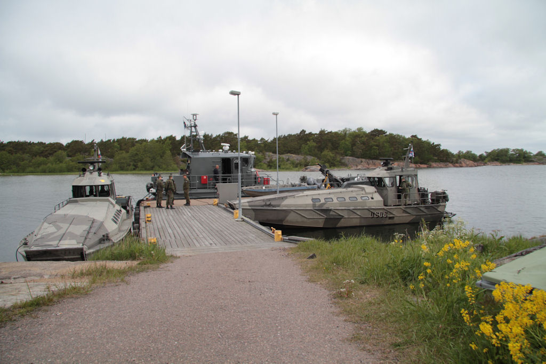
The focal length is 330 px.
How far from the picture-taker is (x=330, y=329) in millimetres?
4012

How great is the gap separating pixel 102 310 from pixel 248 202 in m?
10.9

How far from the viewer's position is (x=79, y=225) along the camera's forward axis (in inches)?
376

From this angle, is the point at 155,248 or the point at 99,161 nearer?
the point at 155,248

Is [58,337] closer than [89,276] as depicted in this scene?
Yes

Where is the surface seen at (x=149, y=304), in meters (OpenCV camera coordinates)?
(-1.83, 1.81, 4.86)

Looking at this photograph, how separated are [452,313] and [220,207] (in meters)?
14.5

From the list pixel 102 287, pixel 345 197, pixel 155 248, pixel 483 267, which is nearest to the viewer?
pixel 483 267

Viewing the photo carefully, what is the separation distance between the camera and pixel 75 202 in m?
11.8

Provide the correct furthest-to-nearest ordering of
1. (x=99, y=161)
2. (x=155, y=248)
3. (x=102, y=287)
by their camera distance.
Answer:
1. (x=99, y=161)
2. (x=155, y=248)
3. (x=102, y=287)

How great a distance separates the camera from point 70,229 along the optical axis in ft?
30.4

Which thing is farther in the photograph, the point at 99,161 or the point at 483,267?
the point at 99,161

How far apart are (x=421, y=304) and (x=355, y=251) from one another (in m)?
3.26

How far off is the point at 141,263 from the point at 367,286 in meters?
4.79

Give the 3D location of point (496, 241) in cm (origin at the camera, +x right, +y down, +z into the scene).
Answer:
(522, 140, 770)

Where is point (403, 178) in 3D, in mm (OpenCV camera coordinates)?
(6565, -161, 16578)

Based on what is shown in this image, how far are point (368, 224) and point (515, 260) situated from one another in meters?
12.4

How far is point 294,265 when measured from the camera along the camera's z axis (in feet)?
23.6

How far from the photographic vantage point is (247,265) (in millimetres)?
7266

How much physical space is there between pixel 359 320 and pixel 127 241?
660 centimetres

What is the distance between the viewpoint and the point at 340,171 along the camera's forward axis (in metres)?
73.2

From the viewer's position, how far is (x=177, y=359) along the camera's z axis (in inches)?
133

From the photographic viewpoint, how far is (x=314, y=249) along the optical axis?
27.3 feet
